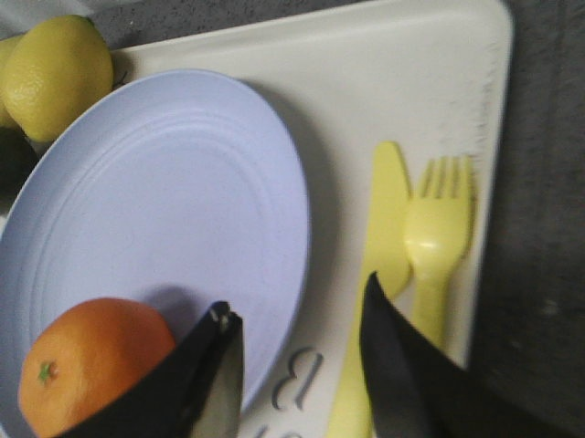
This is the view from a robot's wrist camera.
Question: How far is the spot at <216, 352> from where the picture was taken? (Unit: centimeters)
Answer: 8.9 cm.

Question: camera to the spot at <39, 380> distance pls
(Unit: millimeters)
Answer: 192 mm.

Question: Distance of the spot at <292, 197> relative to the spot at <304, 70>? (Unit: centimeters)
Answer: 7.6 cm.

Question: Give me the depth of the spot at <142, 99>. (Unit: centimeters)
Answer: 30.3 cm.

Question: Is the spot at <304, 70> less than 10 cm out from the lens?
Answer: No.

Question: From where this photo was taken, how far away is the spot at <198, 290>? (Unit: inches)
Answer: 9.6 in.

